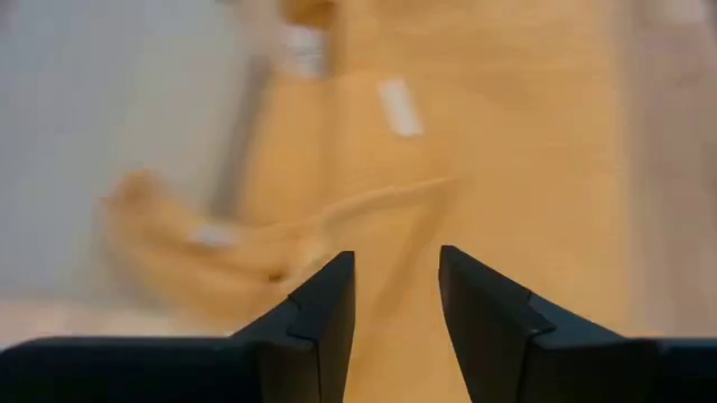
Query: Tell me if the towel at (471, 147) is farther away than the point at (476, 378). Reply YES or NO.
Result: YES
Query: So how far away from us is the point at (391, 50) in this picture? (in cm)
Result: 35.6 cm
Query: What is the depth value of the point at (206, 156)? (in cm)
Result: 32.9 cm
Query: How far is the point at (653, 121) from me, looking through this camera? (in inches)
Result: 10.7 in
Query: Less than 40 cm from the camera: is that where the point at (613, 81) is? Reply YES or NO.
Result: YES
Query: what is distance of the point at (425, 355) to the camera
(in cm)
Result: 24.7 cm
